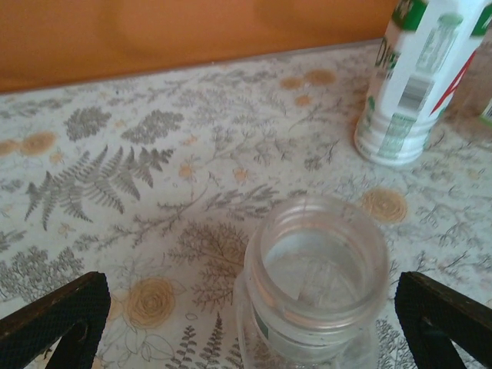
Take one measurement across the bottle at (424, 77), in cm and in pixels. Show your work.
Real span ≈ 6.6 cm
Edges: (378, 55), (455, 92)
Span in the image = √((455 - 378)² + (92 - 55)²) = 85 px
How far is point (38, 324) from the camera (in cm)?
6.5
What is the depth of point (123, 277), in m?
0.245
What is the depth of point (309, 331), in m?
0.076
